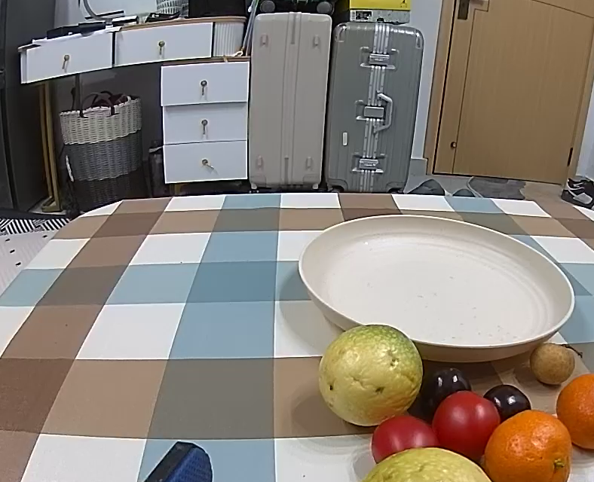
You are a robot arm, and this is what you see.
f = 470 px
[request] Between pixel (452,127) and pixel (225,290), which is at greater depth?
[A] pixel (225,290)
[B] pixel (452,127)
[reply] B
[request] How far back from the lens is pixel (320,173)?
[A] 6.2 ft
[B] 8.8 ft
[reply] A
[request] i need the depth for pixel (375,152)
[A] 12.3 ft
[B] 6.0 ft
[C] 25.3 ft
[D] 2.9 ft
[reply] B
